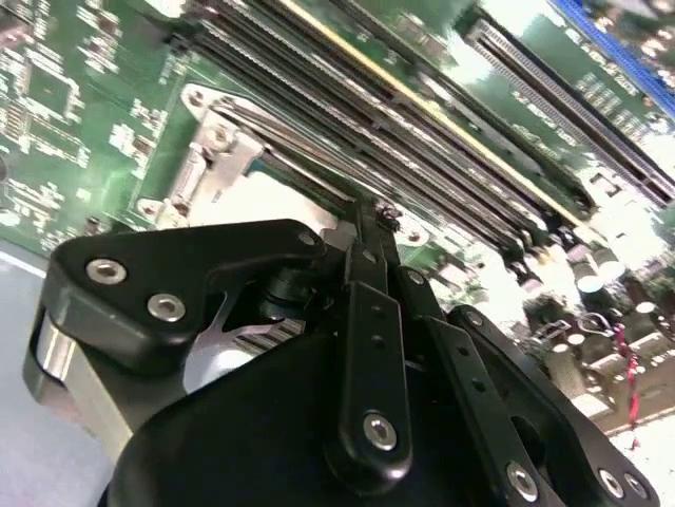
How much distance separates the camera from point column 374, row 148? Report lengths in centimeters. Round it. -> 14
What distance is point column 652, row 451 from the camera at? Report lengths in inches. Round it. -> 6
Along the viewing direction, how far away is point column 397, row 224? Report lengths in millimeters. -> 161
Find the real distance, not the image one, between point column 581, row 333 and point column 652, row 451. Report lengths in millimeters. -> 50
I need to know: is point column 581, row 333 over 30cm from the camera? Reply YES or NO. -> NO.
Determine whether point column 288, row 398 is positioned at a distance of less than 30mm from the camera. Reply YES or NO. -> NO.
